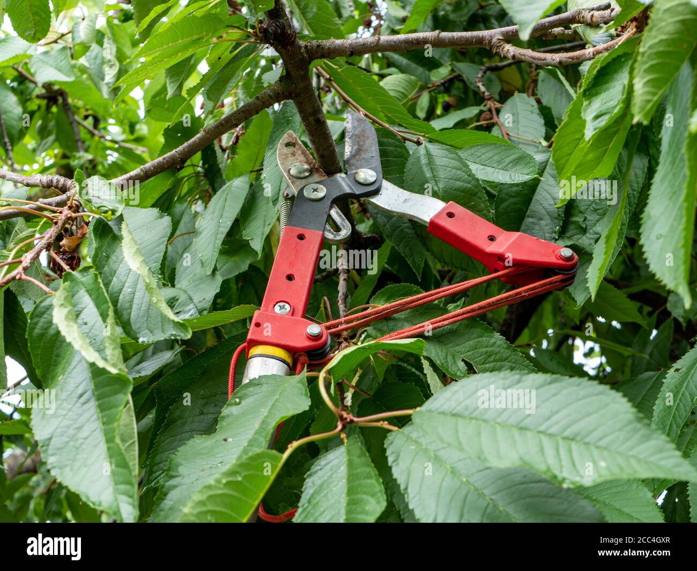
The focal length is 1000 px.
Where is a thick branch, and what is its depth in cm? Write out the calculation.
Location: (453, 37)
Endpoints: (308, 54), (617, 13)
Span in pixels = sqrt((617 - 308)^2 + (54 - 13)^2) = 312 px
Physical span ≈ 23.7 cm
Depth = focal length * physical span / span in pixels = 1000 * 23.7 / 312 = 76.0 cm
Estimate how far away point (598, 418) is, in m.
0.54
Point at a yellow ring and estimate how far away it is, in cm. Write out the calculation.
Location: (271, 353)
Endpoints: (250, 348), (292, 357)
Span in pixels = sqrt((292 - 250)^2 + (357 - 348)^2) = 43 px
Physical span ≈ 2.8 cm
Depth = focal length * physical span / span in pixels = 1000 * 2.8 / 43 = 65.1 cm
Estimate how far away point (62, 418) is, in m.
0.57
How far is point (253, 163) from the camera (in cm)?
89.8
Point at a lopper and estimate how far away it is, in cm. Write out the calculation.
Location: (313, 229)
Endpoints: (271, 271), (575, 253)
Span in pixels = sqrt((575 - 271)^2 + (271 - 253)^2) = 305 px
Physical span ≈ 21.4 cm
Depth = focal length * physical span / span in pixels = 1000 * 21.4 / 305 = 70.2 cm
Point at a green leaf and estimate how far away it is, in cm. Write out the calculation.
Location: (81, 418)
Endpoints: (39, 301), (123, 521)
Span in pixels = sqrt((123 - 39)^2 + (521 - 301)^2) = 235 px
Physical span ≈ 13.2 cm
Depth = focal length * physical span / span in pixels = 1000 * 13.2 / 235 = 56.2 cm
